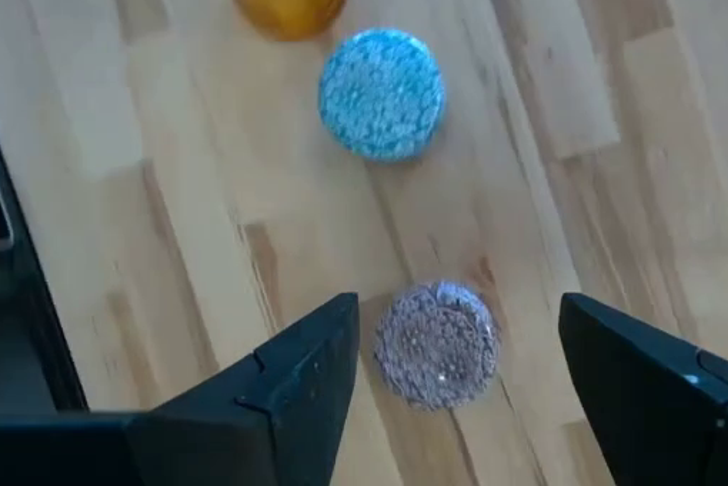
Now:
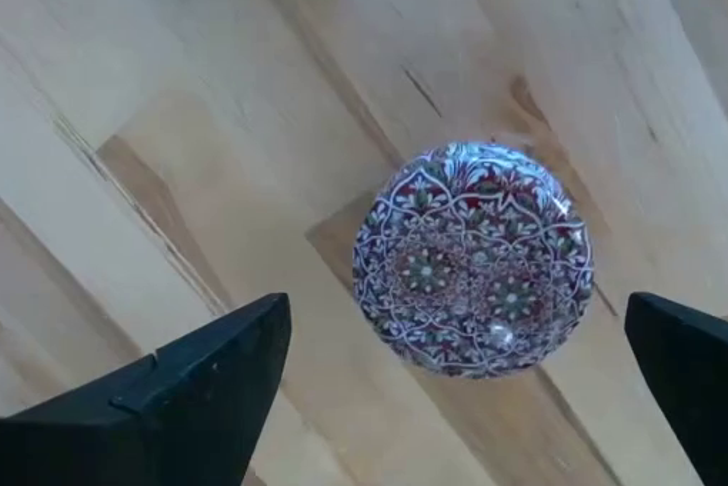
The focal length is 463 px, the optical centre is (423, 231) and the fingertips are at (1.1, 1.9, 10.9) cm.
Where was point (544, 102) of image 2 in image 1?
[495, 274]
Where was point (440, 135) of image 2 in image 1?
[437, 276]
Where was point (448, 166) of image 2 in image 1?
[438, 292]
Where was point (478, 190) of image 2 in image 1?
[450, 308]
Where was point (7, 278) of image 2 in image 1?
[152, 280]
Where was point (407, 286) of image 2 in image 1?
[402, 347]
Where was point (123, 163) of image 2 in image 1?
[257, 237]
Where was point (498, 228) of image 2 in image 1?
[454, 329]
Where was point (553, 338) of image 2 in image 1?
[467, 394]
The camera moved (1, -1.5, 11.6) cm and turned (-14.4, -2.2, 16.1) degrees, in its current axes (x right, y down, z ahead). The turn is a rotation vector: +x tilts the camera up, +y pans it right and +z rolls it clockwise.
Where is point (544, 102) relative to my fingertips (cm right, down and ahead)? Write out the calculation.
Same point in image 1: (495, 274)
Lens distortion: small
Corrected for the turn = (495, 274) rotated by (14.4, 2.2, -16.1) degrees = (507, 133)
Shift in x = 507 - 544 = -37 px
Pixels from centre = 507 - 423 = 84 px
Depth = (focal length * move right - pixels from centre * move ahead) / shift = (463 * 1 - 84 * 11.6) / (-37) = (463 - 974.4) / (-37) = -511.4 / (-37) = 13.8 cm
Right of the camera = (x - centre x) * depth / focal length = (544 - 423) * 13.8 / 463 = 3.6 cm
Down from the camera = (y - centre y) * depth / focal length = (102 - 231) * 13.8 / 463 = -3.8 cm
Offset = (right, down, depth) - fingertips = (3.6, -3.8, 13.8) - (1.1, 1.9, 10.9) = (2.5, -5.7, 2.9) cm
Between the fingers? no
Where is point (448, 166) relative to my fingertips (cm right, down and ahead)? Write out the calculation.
Same point in image 1: (438, 292)
Lens distortion: small
Corrected for the turn = (438, 292) rotated by (14.4, 2.2, -16.1) degrees = (456, 167)
Shift in x = 456 - 448 = 8 px, too small to triangulate
Depth ~ 11.0 cm
Right of the camera = (x - centre x) * depth / focal length = (448 - 423) * 11.0 / 463 = 0.6 cm
Down from the camera = (y - centre y) * depth / focal length = (166 - 231) * 11.0 / 463 = -1.5 cm
Offset = (right, down, depth) - fingertips = (0.6, -1.5, 11.0) - (1.1, 1.9, 10.9) = (-0.5, -3.4, 0.1) cm
Between the fingers? no
